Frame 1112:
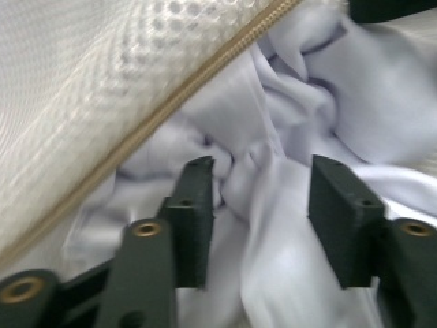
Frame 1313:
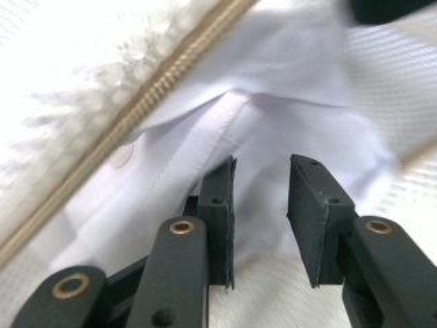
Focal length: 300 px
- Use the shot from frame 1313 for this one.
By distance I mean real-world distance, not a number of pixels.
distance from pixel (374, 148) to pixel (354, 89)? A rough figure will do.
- 36 millimetres
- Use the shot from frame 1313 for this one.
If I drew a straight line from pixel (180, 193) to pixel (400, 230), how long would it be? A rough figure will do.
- 65 millimetres
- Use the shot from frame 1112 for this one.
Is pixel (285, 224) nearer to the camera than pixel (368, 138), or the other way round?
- pixel (285, 224)
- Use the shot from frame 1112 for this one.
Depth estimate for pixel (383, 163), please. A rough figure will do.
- 144 millimetres
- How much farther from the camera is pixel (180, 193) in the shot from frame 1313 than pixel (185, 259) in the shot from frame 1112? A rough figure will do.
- 27 millimetres
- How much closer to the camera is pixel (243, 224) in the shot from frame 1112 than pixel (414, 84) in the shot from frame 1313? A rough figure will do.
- 32 millimetres
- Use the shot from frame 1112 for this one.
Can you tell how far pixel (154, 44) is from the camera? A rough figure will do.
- 98 millimetres
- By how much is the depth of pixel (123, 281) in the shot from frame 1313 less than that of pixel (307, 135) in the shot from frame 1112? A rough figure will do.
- 90 millimetres
